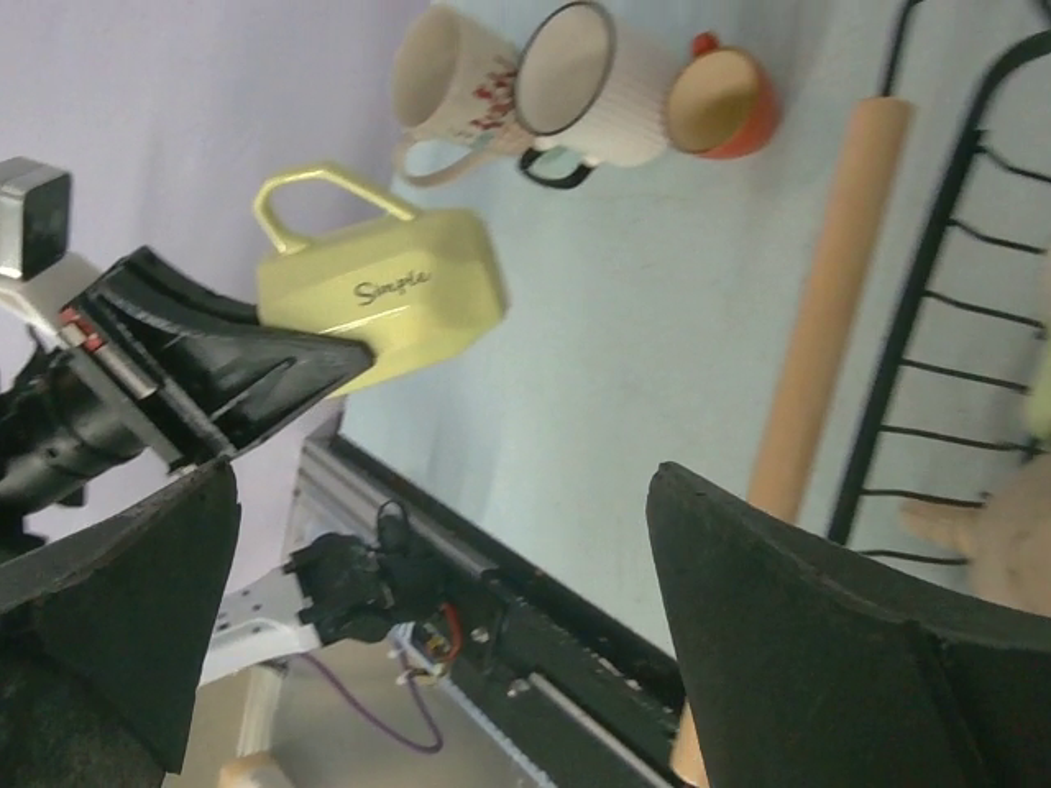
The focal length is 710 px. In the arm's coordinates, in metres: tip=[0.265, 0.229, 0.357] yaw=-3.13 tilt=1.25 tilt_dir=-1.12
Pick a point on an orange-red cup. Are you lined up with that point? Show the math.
Orange-red cup: at (720, 99)
Where the gripper would land if lowered straight down: (787, 480)
Error right in the image ~ -0.110 m
Error up in the image ~ 0.254 m
Image right, in the arm's axes = (cos(yaw), sin(yaw)) = (cos(-3.13), sin(-3.13)) = (-1.000, -0.012)
Image up, in the arm's axes = (-sin(yaw), cos(yaw)) = (0.012, -1.000)
Move = error right * image right + error up * image up = -0.110 * (-1.000, -0.012) + 0.254 * (0.012, -1.000) = (0.113, -0.253) m
New position = tip + move = (0.265, 0.229) + (0.113, -0.253) = (0.378, -0.024) m
Length of the move = sqrt(0.113**2 + (-0.253)**2) = 0.277 m
Lined up (within 0.02 m)? 0.277 >= 0.02, so no
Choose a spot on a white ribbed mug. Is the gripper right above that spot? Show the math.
White ribbed mug: at (593, 74)
Where the gripper would land if lowered straight down: (787, 480)
Error right in the image ~ -0.166 m
Error up in the image ~ 0.276 m
Image right, in the arm's axes = (cos(yaw), sin(yaw)) = (cos(-3.13), sin(-3.13)) = (-1.000, -0.012)
Image up, in the arm's axes = (-sin(yaw), cos(yaw)) = (0.012, -1.000)
Move = error right * image right + error up * image up = -0.166 * (-1.000, -0.012) + 0.276 * (0.012, -1.000) = (0.169, -0.274) m
New position = tip + move = (0.265, 0.229) + (0.169, -0.274) = (0.434, -0.045) m
Length of the move = sqrt(0.169**2 + (-0.274)**2) = 0.322 m
Lined up (within 0.02 m)? 0.322 >= 0.02, so no
